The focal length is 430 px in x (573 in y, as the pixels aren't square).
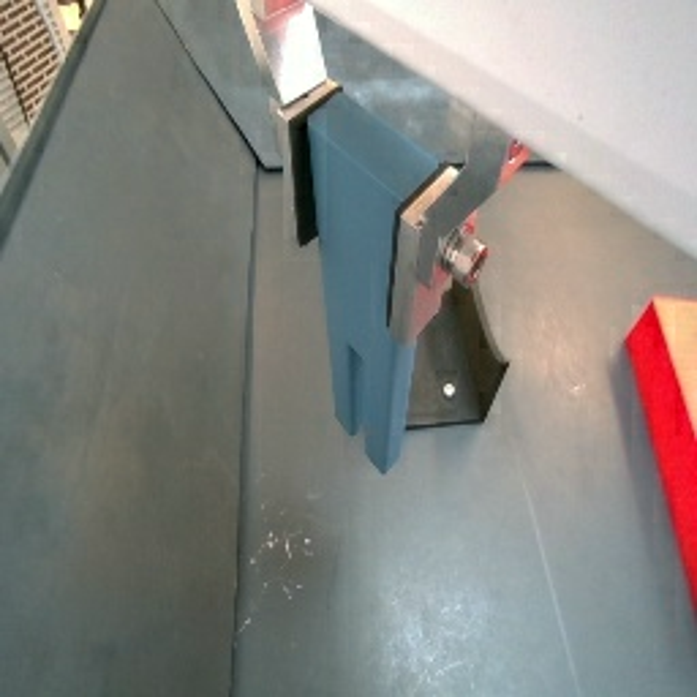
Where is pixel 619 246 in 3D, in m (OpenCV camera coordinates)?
(0.332, -0.091, 0.502)

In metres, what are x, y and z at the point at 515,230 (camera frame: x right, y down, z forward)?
(0.212, -0.107, 0.512)

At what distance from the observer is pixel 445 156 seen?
1.826 ft

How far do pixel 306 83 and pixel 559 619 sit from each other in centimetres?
34.1

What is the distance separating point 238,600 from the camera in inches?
12.90

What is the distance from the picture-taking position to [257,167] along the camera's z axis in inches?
22.04

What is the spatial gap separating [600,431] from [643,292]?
0.528 feet

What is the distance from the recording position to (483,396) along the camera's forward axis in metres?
0.382

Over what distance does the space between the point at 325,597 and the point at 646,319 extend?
36.0 centimetres

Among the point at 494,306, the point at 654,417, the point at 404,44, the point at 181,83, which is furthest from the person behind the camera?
the point at 181,83

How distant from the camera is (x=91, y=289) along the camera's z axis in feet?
1.051

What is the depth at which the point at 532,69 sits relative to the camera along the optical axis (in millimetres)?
63

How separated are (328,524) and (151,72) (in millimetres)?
408

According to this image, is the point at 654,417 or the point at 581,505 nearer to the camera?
the point at 581,505

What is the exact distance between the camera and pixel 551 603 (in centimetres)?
32.8

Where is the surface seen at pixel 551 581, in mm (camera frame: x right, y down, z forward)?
(168, 139, 335)

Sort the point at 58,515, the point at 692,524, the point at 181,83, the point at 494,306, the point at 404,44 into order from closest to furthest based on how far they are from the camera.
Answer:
the point at 404,44 → the point at 58,515 → the point at 692,524 → the point at 494,306 → the point at 181,83

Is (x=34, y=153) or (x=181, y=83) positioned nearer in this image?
(x=34, y=153)

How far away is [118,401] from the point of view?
306mm

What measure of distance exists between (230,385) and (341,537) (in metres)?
0.143

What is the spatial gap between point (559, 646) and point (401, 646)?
0.118 metres

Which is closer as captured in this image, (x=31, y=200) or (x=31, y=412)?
(x=31, y=412)

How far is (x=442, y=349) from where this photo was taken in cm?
42.5
